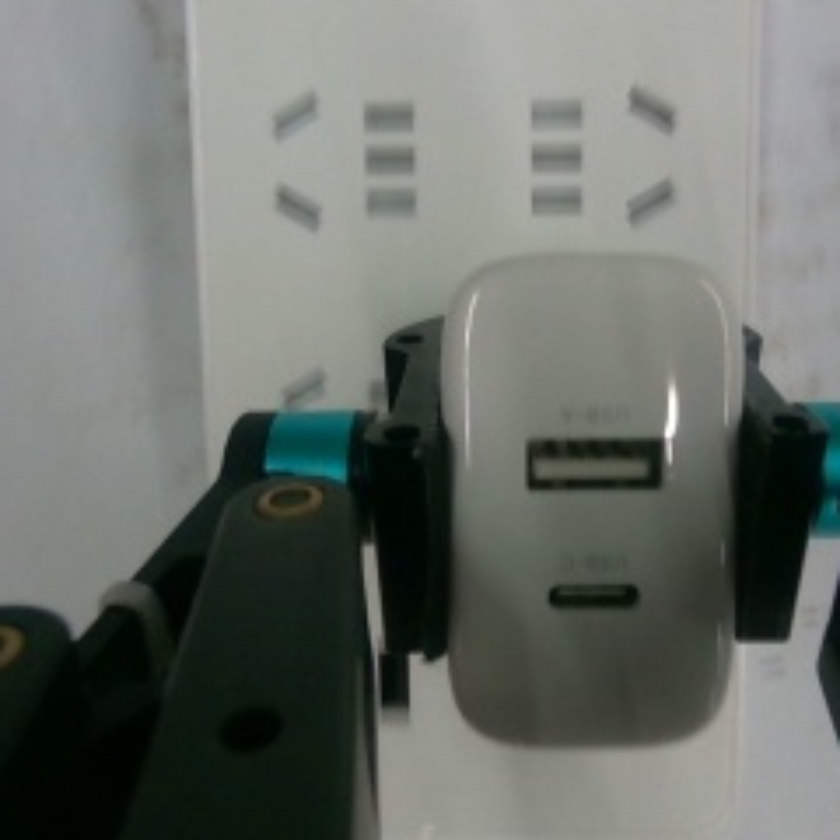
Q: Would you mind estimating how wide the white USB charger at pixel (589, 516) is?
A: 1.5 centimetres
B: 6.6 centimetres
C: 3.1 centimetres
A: C
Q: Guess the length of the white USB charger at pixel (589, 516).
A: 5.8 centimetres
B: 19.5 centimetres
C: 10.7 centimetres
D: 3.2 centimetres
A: A
